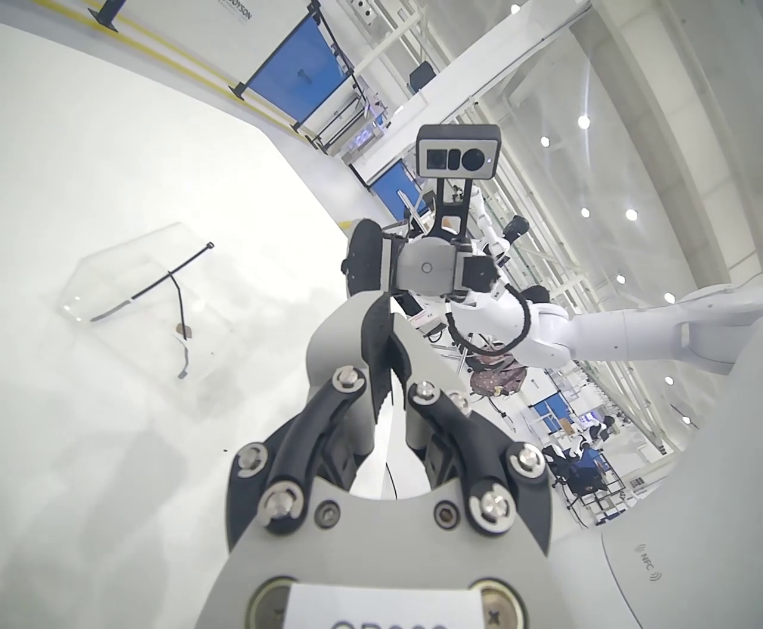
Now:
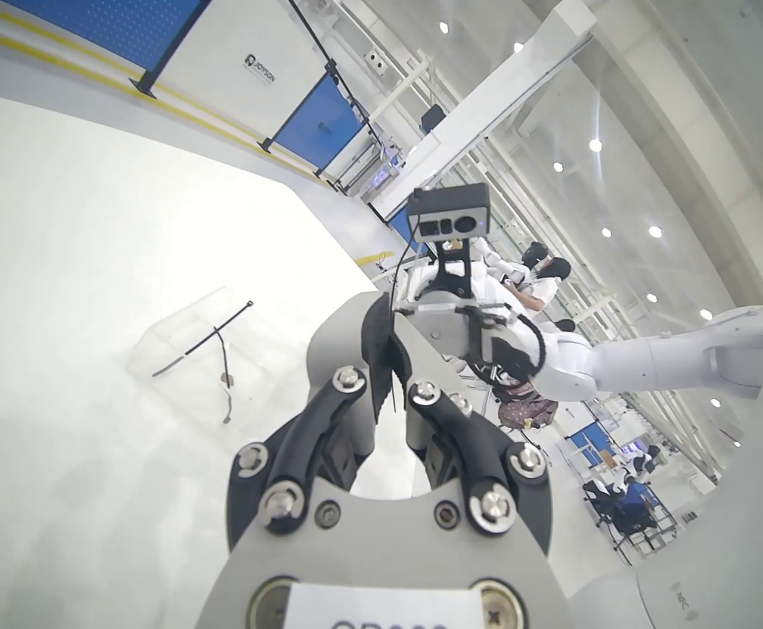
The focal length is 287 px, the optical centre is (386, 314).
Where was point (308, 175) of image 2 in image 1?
[285, 128]
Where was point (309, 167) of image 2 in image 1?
[287, 119]
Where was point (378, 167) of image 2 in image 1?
[362, 126]
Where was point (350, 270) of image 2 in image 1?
[329, 228]
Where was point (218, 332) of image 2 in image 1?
[172, 276]
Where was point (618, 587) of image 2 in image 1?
[582, 546]
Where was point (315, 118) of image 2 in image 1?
[294, 64]
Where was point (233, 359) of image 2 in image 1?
[190, 308]
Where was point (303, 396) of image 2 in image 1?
[273, 353]
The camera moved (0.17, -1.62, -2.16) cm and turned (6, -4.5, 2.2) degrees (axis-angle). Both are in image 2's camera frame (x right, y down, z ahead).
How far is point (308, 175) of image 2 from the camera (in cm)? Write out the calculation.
Match in image 1: (285, 128)
Lens distortion: small
Without the rotation = (285, 128) rotated by (-6, 4.5, -2.2) degrees = (309, 175)
Disparity in x = 309 - 308 = 1 px, too small to triangulate
Estimated depth ≈ 384.8 cm
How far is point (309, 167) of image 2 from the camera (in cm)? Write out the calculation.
Match in image 1: (287, 119)
Lens distortion: small
Without the rotation = (287, 119) rotated by (-6, 4.5, -2.2) degrees = (311, 167)
Disparity in x = 311 - 309 = 2 px, too small to triangulate
Estimated depth ≈ 384.4 cm
